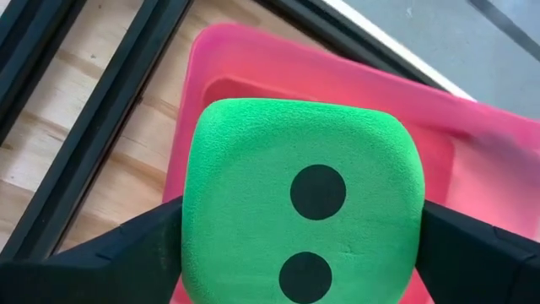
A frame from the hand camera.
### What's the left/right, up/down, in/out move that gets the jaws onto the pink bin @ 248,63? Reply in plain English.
Reaching the pink bin @ 248,63 means the fingers travel 2.7cm to the left, 5.0cm up and 10.1cm forward.

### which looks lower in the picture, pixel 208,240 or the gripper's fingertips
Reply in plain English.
Pixel 208,240 is lower in the picture.

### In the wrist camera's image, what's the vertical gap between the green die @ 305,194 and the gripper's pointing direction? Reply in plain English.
The TCP, moving up or down in the tool frame to center on the green die @ 305,194, needs to go 1.6cm up.

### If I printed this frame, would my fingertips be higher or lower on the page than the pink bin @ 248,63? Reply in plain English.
In the frame, the fingertips appear lower than the pink bin @ 248,63.

